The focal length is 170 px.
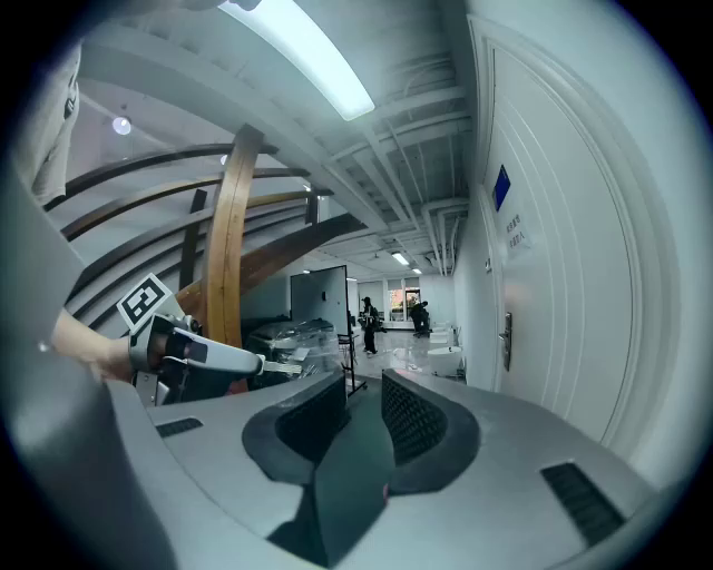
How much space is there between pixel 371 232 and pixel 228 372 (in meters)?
2.688

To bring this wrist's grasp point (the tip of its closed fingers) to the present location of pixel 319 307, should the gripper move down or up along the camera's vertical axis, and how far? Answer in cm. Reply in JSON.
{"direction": "down", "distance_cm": 20.6}

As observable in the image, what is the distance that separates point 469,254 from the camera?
6.486 feet

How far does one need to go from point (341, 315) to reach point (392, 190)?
1.559 meters

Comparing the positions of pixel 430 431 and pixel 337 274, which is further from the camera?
pixel 337 274

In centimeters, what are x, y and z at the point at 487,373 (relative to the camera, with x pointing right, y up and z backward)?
(110.0, -73.2, -118.2)

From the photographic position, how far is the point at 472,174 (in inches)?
43.01

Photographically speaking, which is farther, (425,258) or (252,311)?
(425,258)

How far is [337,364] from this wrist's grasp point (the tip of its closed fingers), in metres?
1.497

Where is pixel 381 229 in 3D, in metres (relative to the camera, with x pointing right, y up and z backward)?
(0.325, 0.935, -2.561)

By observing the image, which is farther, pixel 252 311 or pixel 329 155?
pixel 252 311

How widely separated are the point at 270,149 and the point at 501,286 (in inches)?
72.05

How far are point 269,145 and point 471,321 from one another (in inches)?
119.71

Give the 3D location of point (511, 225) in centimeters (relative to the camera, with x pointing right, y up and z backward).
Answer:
(72.8, 30.9, -62.8)

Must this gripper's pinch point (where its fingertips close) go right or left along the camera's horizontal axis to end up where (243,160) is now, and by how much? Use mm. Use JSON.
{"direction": "left", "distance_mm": 657}

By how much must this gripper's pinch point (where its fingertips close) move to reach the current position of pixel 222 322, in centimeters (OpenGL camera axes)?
(-61.2, -9.4, -52.0)

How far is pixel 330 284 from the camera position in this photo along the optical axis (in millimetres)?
2223

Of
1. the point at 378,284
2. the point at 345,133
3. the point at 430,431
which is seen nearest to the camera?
the point at 430,431

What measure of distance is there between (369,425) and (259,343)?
1340 mm

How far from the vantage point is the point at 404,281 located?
515.4 cm

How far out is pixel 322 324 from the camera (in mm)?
1500

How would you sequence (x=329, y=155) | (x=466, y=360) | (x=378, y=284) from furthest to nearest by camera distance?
(x=378, y=284) > (x=466, y=360) > (x=329, y=155)

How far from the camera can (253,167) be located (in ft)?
2.505

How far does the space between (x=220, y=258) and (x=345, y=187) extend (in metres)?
1.337

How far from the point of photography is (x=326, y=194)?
1514 mm

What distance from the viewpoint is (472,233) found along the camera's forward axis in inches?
63.22

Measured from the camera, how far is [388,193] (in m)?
1.569
